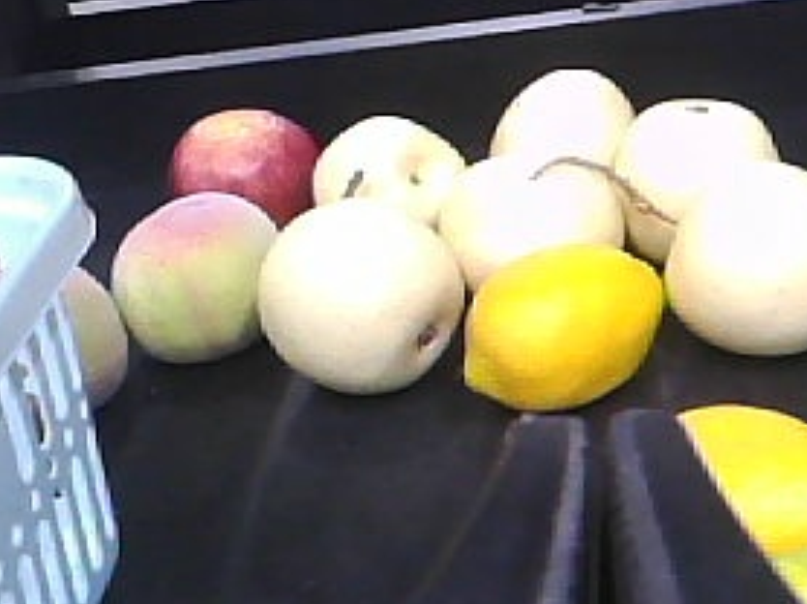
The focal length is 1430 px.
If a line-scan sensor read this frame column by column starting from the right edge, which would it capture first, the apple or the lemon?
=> the lemon
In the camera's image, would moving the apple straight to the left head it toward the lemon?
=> no
